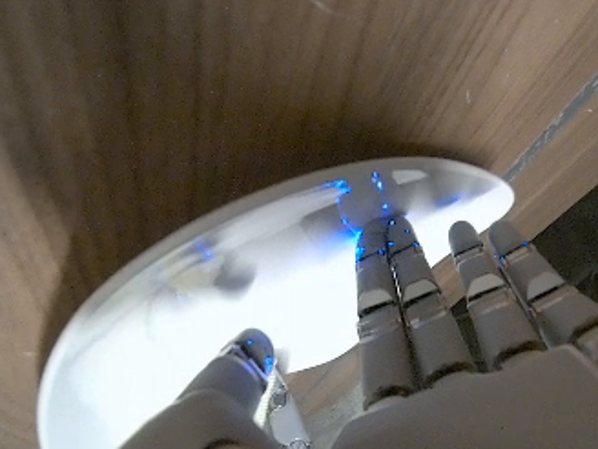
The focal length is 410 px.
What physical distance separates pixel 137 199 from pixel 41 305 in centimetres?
4.2

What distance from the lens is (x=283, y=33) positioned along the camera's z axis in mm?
84

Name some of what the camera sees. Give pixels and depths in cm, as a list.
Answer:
- plate (183, 323): 13.3 cm

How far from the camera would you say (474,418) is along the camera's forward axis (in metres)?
0.057

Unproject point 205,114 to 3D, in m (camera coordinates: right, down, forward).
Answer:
(-0.018, -0.020, 0.093)

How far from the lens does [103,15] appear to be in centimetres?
7.2

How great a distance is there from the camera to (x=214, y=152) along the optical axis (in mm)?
102

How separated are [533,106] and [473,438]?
13.2 cm

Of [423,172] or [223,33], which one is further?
[423,172]

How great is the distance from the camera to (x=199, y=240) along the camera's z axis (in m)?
0.105

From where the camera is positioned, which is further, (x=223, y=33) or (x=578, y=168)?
(x=578, y=168)

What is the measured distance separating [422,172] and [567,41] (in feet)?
0.211

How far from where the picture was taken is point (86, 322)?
112mm

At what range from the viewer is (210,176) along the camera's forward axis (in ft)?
0.352

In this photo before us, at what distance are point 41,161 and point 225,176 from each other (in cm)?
3.5

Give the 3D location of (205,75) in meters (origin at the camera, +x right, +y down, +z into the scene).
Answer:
(-0.016, -0.025, 0.085)

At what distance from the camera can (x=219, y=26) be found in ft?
0.259

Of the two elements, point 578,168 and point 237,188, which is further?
point 578,168
